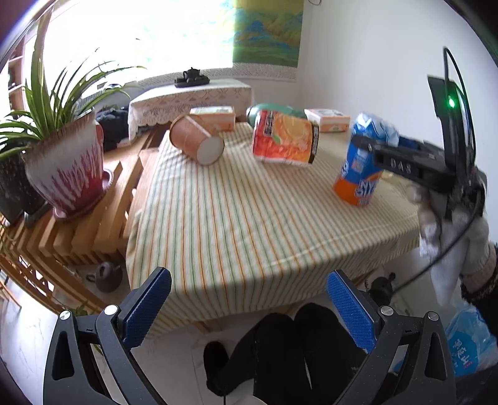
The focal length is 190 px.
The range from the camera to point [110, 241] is 22 cm.
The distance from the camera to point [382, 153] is 14 cm.
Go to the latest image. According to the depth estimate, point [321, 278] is 21 cm from the camera.
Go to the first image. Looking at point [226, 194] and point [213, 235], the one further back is point [226, 194].
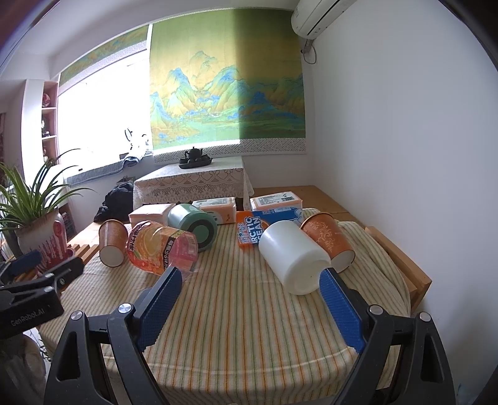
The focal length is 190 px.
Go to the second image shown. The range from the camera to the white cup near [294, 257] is 23 cm.
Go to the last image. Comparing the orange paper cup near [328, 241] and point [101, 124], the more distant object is point [101, 124].
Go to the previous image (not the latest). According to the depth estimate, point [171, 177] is 28 cm from the camera.
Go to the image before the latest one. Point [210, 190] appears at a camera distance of 26 cm.
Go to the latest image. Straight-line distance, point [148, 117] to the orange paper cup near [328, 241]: 199 cm.
